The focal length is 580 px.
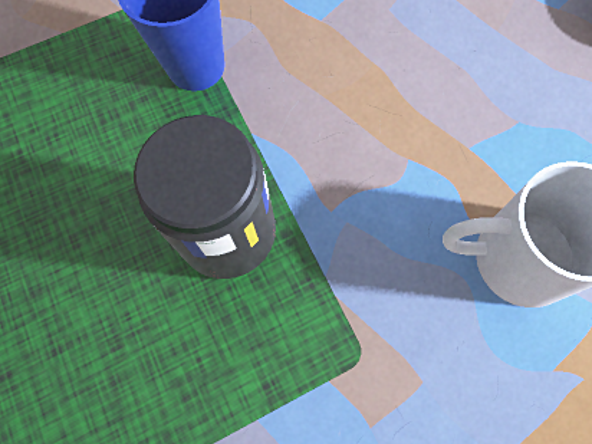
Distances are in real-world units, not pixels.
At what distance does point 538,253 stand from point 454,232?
0.056m

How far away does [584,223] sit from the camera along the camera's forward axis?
41.7 cm

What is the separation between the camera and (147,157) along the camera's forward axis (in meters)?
0.337

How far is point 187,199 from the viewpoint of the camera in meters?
0.329

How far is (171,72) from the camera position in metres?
0.471

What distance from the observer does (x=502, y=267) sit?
0.403 meters

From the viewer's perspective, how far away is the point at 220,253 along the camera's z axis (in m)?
0.373

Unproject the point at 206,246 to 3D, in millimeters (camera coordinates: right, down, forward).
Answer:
(-54, 14, 353)

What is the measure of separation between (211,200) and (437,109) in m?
0.249

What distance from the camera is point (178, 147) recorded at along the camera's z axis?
0.338 m

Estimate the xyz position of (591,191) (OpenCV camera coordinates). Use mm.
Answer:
(199, -20, 385)

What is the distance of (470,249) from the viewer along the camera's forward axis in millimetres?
425

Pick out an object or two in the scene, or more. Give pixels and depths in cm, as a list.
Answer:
- mug [562,227]: 44.7 cm
- jar [207,194]: 32.9 cm
